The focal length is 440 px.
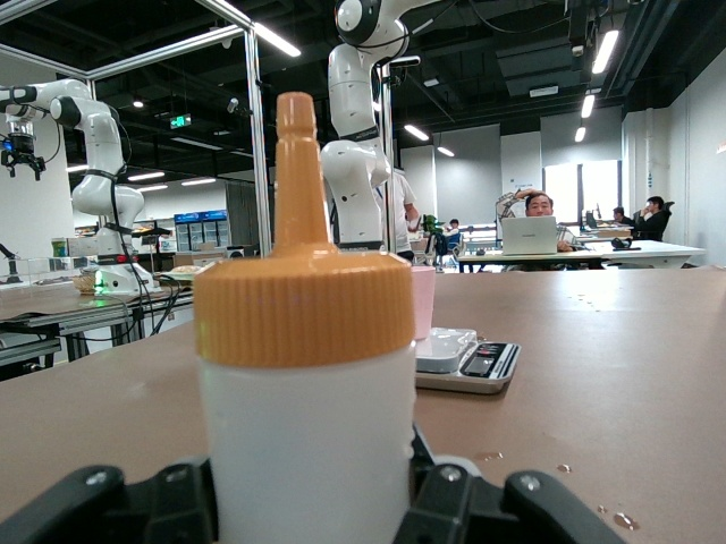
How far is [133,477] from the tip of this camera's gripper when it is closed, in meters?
0.236

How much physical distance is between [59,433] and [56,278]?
6.625 feet

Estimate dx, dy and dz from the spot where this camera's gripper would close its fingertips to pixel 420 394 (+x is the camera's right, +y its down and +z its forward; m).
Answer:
(0.067, 0.065, 0.288)

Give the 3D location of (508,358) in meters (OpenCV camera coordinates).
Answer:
(0.160, 0.095, 0.490)

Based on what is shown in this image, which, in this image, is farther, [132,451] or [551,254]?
[551,254]

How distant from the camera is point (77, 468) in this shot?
0.332 m

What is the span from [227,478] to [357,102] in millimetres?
1080

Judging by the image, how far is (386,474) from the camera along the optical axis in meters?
0.101

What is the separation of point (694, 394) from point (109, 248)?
1.661 m

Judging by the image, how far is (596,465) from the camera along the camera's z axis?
0.301 meters

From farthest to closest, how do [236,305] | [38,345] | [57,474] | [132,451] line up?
[38,345]
[132,451]
[57,474]
[236,305]

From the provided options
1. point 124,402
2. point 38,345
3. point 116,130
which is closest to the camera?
point 124,402

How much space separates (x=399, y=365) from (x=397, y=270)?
0.022 m

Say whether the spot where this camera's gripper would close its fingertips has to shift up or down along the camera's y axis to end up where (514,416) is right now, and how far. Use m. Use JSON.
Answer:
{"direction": "down", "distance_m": 0.066}

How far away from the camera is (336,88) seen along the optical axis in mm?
1075

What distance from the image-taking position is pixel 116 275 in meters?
1.503

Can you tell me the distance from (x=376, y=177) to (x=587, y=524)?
3.480 feet

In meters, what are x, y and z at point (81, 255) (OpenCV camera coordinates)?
(-1.291, -0.084, 1.972)

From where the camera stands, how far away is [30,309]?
1312 mm

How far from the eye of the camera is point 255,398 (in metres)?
0.090

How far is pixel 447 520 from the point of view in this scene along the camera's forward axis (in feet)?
0.300

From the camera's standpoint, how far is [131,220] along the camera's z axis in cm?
158.5

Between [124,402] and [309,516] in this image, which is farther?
[124,402]

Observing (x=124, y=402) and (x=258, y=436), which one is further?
(x=124, y=402)

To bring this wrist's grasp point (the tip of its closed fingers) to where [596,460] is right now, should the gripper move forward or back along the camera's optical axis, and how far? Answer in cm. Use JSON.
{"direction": "forward", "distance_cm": 14.2}

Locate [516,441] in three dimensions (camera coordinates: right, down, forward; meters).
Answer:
(0.118, 0.131, 0.342)
